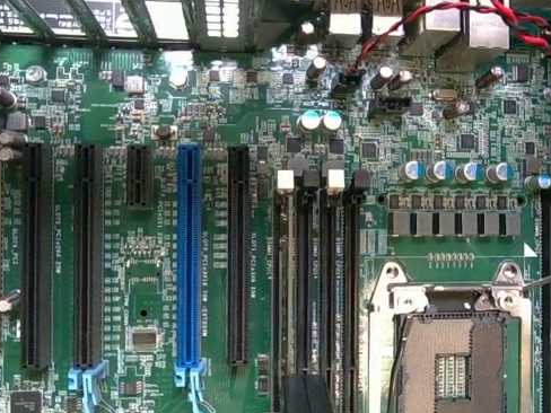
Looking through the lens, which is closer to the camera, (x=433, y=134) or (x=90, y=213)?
(x=90, y=213)

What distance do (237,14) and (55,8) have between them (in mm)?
66

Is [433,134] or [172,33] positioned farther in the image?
[433,134]

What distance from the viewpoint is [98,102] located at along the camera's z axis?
18.8 cm

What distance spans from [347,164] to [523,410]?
13.9 centimetres

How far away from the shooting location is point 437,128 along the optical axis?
203 mm

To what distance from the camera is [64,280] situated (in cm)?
18.2

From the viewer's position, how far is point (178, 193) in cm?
18.2

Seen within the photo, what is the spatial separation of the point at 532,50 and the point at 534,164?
0.177 feet

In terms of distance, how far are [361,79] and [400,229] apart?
6.9cm

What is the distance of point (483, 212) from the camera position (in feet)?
0.655

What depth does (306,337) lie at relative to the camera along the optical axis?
191mm

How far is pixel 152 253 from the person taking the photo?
0.615 feet

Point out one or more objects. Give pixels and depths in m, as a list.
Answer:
- empty processor socket (453, 363): 0.198 m

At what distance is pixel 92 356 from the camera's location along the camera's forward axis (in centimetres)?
17.5

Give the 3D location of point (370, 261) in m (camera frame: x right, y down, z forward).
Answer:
(0.042, 0.024, 0.197)

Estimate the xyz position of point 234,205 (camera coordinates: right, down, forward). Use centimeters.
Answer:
(-1.7, 0.0, 18.4)
